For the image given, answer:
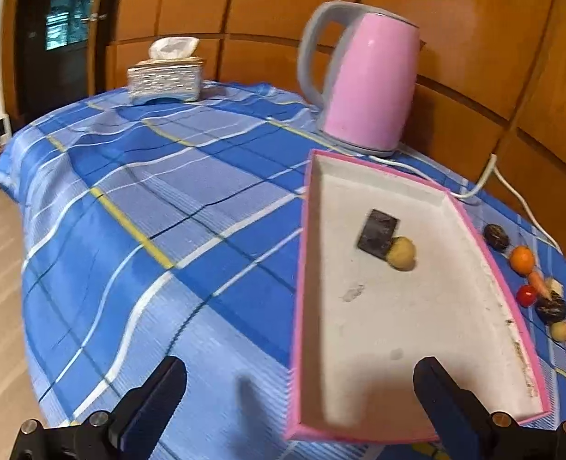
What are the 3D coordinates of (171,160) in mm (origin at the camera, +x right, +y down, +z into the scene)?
(-139, -91, 331)

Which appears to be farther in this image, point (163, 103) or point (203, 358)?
point (163, 103)

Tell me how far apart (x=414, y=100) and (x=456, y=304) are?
466 millimetres

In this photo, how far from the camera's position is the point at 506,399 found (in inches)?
5.33

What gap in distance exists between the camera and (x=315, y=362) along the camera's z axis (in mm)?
151

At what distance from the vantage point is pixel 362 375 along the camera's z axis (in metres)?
0.15

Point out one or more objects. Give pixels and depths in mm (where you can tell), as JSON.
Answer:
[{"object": "kettle", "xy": [366, 79], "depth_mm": 364}, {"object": "pink-rimmed tray", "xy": [303, 279]}, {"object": "dark square", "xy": [378, 236], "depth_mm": 218}]

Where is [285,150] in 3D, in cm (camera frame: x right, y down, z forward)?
(0.3, -11.4, 39.4)

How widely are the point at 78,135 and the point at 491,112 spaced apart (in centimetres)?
74.9

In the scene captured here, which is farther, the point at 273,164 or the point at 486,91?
the point at 486,91

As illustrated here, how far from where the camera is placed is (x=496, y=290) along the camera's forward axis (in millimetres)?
203

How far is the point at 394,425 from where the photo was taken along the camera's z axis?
12.3 centimetres

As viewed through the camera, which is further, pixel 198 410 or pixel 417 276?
pixel 417 276

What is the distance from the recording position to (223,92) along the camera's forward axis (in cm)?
65.5

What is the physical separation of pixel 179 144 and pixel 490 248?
45.6 cm

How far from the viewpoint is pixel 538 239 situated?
0.38m

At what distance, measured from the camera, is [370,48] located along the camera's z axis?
0.34m

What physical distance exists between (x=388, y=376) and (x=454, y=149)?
0.52 metres
